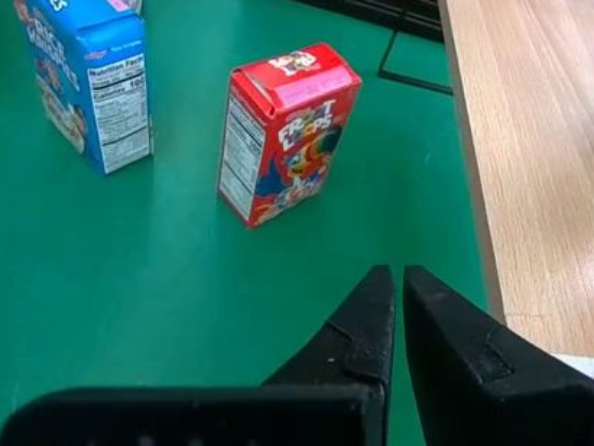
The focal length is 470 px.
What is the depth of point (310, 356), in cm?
6.5
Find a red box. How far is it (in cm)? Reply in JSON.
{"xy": [294, 90], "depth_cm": 27.0}
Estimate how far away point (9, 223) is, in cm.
29.9
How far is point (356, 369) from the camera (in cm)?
6.1
